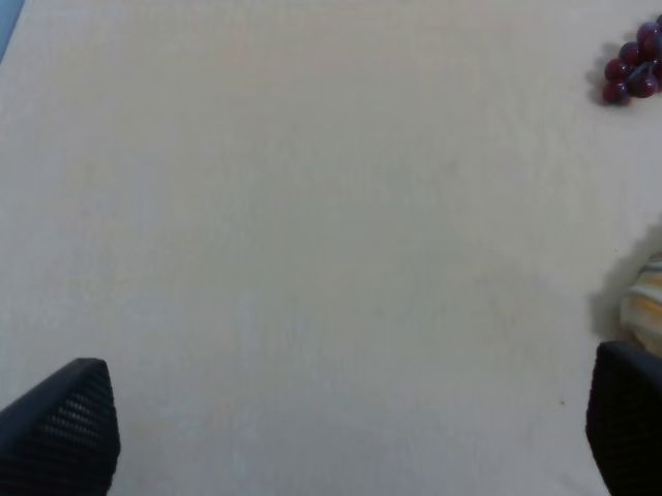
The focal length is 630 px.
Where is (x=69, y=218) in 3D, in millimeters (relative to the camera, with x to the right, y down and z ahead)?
(-178, -21, 428)

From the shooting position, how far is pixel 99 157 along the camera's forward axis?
455 millimetres

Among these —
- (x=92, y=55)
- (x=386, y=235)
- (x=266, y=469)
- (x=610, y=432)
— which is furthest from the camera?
(x=92, y=55)

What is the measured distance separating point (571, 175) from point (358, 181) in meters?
0.148

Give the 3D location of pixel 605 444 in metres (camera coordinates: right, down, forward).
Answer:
(0.052, 0.037, 0.121)

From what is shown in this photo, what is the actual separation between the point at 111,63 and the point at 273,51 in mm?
128

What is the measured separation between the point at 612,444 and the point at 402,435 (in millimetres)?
242

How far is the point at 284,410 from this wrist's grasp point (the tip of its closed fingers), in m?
0.248

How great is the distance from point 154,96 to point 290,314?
21.4cm

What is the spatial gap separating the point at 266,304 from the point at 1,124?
0.253 m

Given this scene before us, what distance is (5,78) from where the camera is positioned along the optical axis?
0.497m

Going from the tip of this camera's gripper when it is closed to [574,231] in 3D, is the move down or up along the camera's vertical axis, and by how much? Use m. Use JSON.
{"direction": "up", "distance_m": 0.039}

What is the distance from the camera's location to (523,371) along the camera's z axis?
0.368 metres

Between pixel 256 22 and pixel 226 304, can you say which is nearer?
pixel 226 304

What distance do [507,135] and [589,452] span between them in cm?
22.5

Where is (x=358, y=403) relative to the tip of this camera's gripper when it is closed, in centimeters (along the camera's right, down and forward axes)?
(1.0, 6.0, 23.9)

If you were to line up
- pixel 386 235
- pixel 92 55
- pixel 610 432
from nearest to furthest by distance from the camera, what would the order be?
1. pixel 610 432
2. pixel 386 235
3. pixel 92 55

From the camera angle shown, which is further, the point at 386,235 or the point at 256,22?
the point at 256,22

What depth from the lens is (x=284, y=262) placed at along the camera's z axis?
408mm

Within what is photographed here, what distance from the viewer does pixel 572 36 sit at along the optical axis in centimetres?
51.4

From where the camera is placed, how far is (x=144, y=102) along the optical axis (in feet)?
1.580

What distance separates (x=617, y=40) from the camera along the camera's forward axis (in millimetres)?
512

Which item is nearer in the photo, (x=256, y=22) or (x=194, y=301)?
(x=194, y=301)

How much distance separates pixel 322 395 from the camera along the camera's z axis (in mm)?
362

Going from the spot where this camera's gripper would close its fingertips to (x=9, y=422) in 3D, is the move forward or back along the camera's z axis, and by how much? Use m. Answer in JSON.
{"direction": "back", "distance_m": 0.027}

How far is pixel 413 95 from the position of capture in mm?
483

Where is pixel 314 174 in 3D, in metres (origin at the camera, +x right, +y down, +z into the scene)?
(-0.013, -0.053, 0.445)
